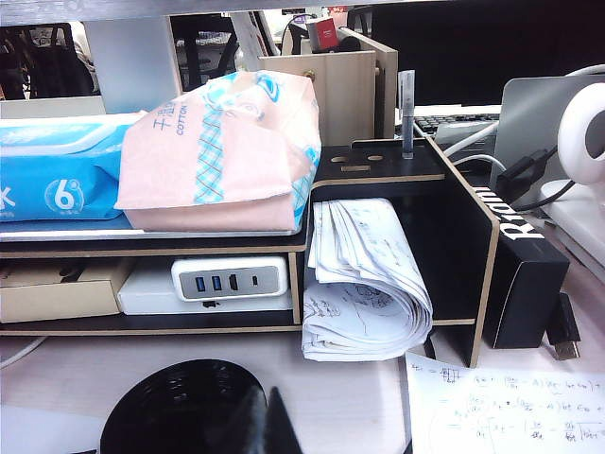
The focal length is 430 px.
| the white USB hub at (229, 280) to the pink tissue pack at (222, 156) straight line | 9 centimeters |
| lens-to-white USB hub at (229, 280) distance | 30 centimeters |
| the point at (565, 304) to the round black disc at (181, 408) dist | 30 centimeters |
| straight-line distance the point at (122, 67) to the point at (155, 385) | 26 centimeters |
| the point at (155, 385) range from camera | 30 centimeters |
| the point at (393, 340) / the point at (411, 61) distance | 53 centimeters |
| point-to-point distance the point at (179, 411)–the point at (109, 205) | 15 centimeters |
